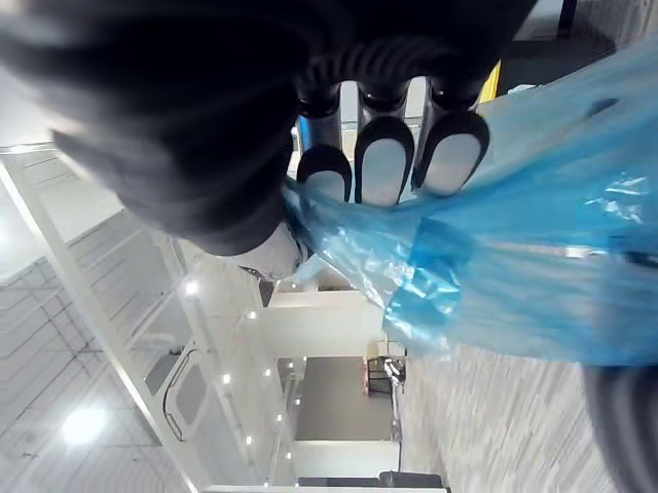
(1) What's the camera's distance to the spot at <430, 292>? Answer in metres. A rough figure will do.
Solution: 0.10m
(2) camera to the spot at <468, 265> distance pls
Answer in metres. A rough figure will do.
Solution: 0.10m
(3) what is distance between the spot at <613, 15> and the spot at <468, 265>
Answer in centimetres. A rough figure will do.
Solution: 134cm
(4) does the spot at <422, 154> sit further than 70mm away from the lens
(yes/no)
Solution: Yes
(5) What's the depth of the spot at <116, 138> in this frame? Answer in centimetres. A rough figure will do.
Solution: 5cm
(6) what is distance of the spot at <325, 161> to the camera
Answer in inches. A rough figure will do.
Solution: 4in
